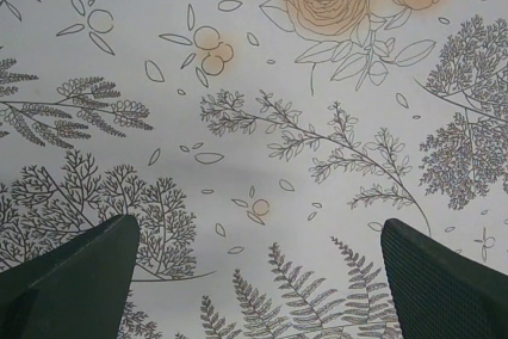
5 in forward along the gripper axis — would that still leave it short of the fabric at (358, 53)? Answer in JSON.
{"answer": false}
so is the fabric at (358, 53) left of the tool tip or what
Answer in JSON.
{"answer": false}
